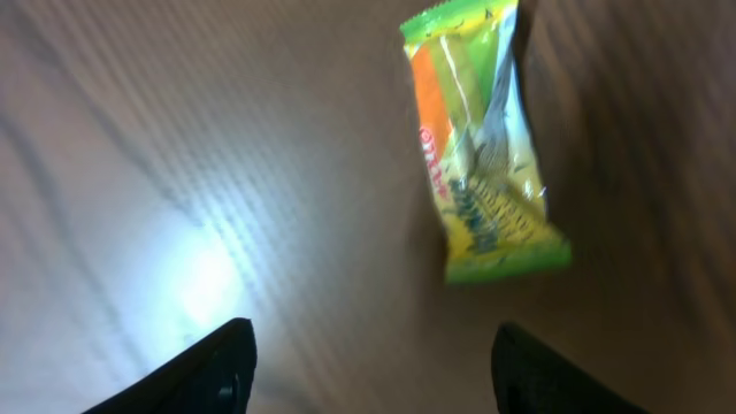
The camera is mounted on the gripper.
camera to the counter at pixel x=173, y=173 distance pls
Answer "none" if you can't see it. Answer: Approximately 7.5 inches
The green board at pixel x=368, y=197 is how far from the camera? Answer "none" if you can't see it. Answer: none
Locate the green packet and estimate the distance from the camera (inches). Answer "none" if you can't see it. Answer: x=483, y=150, 6.4 inches
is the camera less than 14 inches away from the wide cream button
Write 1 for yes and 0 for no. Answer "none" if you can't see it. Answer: none
